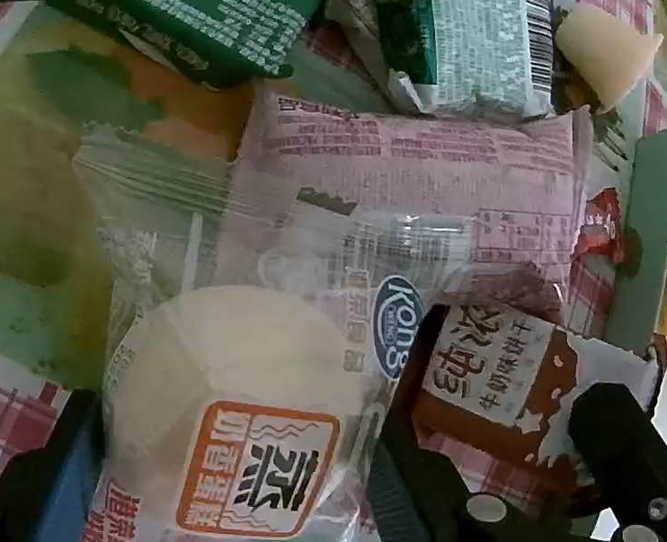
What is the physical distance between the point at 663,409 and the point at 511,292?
0.165m

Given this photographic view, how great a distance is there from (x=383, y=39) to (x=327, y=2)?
24 mm

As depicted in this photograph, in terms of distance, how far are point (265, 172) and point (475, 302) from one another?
63mm

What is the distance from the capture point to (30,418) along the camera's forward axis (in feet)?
0.390

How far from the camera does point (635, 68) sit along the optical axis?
0.614 feet

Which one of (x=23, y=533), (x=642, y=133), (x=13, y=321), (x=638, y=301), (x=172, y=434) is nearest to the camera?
(x=23, y=533)

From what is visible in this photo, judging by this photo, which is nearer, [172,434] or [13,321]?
[172,434]

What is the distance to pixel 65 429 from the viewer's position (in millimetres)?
89

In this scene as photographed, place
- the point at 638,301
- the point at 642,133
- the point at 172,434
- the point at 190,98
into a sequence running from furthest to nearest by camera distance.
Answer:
the point at 642,133, the point at 638,301, the point at 190,98, the point at 172,434

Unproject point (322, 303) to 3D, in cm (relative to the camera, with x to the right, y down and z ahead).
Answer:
(-0.2, 0.6, 10.1)

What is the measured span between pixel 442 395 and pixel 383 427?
0.133 feet

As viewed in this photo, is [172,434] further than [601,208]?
No

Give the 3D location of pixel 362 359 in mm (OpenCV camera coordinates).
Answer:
(6, 16, 100)

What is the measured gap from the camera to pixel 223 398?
3.44 inches

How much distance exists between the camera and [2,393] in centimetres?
11.6

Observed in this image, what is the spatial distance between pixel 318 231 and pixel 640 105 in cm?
22.9

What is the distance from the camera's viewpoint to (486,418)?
0.135 metres

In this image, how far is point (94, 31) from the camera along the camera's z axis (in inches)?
5.17

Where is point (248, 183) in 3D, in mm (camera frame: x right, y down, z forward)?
(-18, -19, 117)

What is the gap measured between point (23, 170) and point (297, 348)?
8.5 centimetres

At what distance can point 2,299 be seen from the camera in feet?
0.386

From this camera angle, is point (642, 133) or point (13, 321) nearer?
point (13, 321)

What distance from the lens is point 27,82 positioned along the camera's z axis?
123 mm
